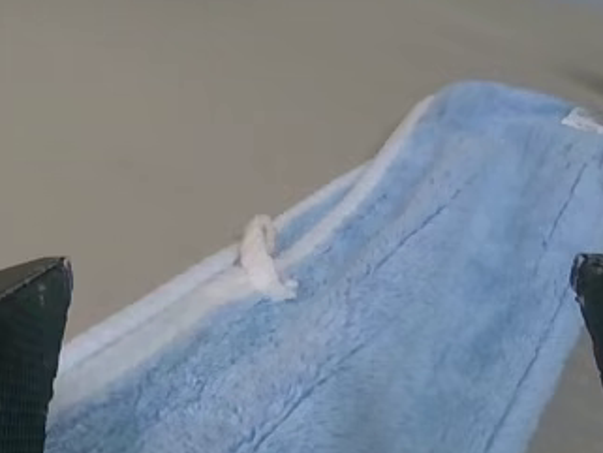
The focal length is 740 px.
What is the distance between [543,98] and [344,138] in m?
0.12

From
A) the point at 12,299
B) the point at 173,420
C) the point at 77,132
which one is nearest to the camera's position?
the point at 12,299

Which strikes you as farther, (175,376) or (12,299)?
(175,376)

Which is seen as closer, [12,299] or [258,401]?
[12,299]

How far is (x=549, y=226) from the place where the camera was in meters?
0.30

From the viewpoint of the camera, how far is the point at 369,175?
30.6 cm

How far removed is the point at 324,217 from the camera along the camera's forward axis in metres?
0.28

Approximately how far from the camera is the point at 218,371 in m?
0.20

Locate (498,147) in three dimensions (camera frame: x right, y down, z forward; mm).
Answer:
(91, -37, 348)

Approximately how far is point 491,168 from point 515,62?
21.0cm

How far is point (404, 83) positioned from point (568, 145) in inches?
4.30

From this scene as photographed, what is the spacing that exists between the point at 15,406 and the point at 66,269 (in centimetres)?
2.6

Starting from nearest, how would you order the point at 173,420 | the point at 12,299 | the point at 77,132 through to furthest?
1. the point at 12,299
2. the point at 173,420
3. the point at 77,132

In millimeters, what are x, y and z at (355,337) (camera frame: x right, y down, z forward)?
(16, 32, 219)

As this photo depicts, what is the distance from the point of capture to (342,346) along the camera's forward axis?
0.704 feet

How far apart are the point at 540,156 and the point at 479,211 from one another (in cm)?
6.9

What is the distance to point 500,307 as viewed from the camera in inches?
10.03

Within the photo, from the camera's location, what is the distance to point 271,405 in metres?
0.19

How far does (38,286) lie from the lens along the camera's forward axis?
0.09m

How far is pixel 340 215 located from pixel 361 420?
0.10 m

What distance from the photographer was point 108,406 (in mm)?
174

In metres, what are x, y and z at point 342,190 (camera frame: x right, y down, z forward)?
(0.016, -0.014, 0.298)
